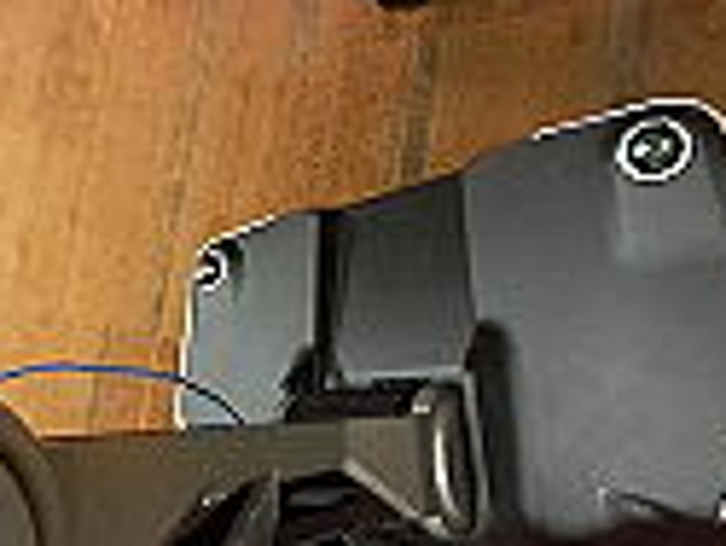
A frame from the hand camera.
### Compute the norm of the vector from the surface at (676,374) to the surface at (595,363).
0.057 m

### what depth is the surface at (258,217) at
1.060 m

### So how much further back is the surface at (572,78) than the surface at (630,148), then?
0.312 m

